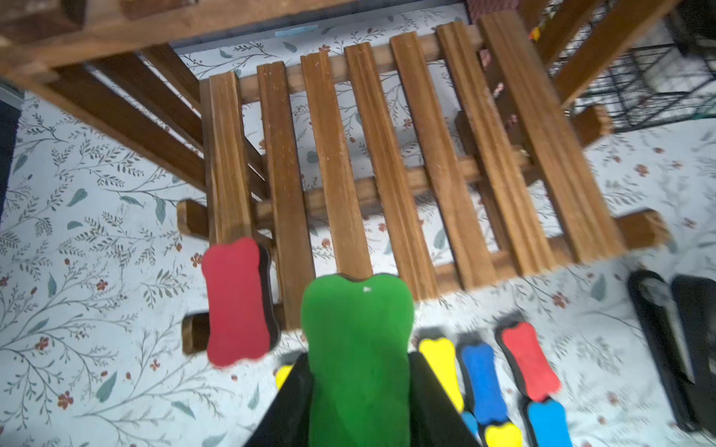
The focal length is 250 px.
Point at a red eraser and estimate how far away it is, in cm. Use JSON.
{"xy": [235, 301], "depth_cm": 15.0}
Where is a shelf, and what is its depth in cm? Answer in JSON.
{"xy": [382, 155], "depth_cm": 19.4}
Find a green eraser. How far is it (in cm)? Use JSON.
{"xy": [358, 348], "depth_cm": 8.4}
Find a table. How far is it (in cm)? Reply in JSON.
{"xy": [97, 232], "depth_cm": 34.9}
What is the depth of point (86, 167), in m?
0.374
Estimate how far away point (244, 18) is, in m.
0.091
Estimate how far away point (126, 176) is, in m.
0.368
